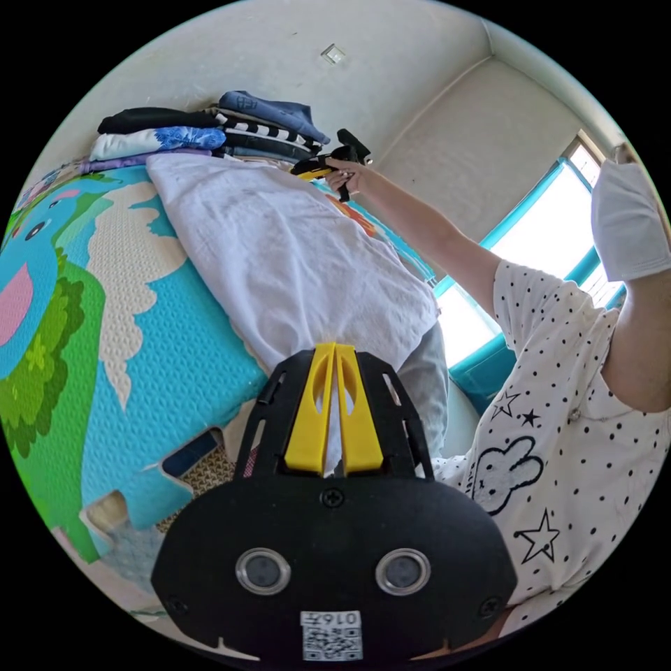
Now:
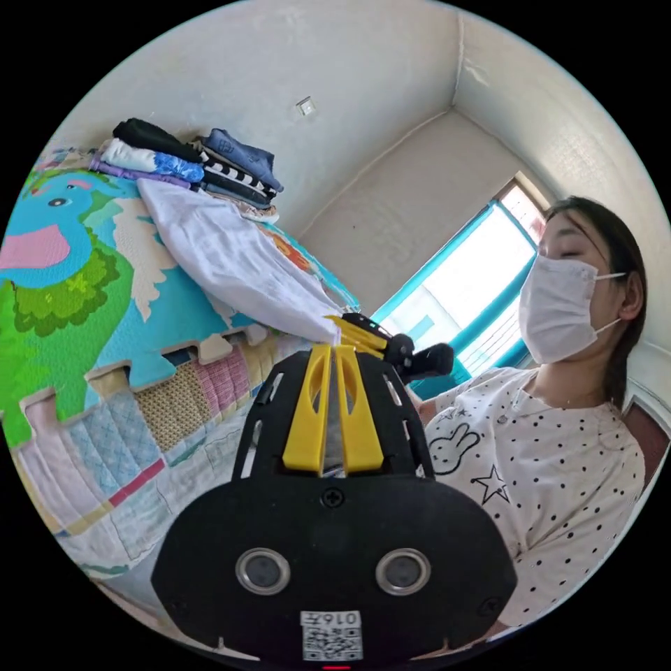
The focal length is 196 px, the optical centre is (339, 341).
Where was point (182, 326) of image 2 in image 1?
[189, 401]
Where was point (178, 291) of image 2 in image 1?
[178, 320]
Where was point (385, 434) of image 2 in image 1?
on the gripper
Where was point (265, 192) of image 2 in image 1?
[307, 146]
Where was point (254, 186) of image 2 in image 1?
[292, 142]
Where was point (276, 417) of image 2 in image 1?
on the gripper
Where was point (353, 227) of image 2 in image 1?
[413, 181]
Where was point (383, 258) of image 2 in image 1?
[451, 215]
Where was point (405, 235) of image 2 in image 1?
[473, 190]
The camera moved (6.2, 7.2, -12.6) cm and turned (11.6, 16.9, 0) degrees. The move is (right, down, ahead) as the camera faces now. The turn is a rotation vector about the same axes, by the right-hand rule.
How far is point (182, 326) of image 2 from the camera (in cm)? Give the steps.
Same point in image 1: (189, 401)
Lens distortion: too large to triangulate
Estimated depth ~ 18.5 cm
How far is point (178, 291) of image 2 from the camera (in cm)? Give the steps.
Same point in image 1: (178, 320)
Lens distortion: too large to triangulate
Estimated depth ~ 20.7 cm
